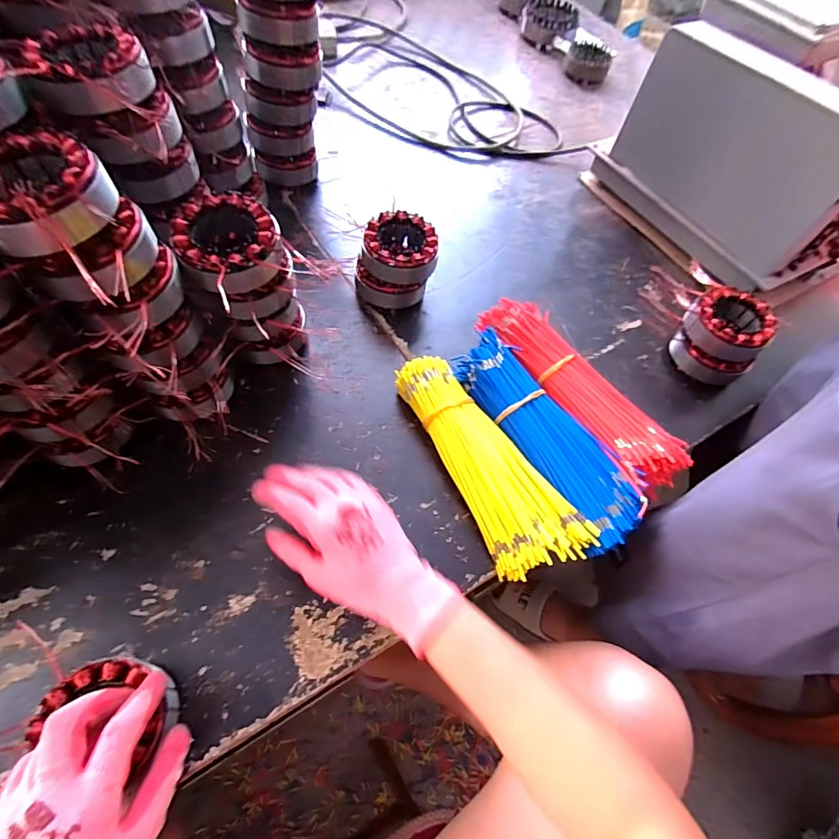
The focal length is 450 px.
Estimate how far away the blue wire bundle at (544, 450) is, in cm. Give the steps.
Edges: (479, 337), (626, 538)
True size: about 25.6 cm
Apparent size = sqrt((626 - 479)^2 + (538 - 337)^2) = 249 px
Distance = focal length * true size / apparent size = 450 * 25.6 / 249 = 46.3 cm
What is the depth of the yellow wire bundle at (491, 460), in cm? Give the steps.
Edges: (404, 362), (580, 558)
True size: about 26.2 cm
Apparent size = sqrt((580 - 404)^2 + (558 - 362)^2) = 263 px
Distance = focal length * true size / apparent size = 450 * 26.2 / 263 = 44.8 cm
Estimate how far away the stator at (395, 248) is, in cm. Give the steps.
Edges: (361, 248), (438, 248)
True size: about 8.9 cm
Apparent size = 438 - 361 = 77 px
Distance = focal length * true size / apparent size = 450 * 8.9 / 77 = 52.0 cm
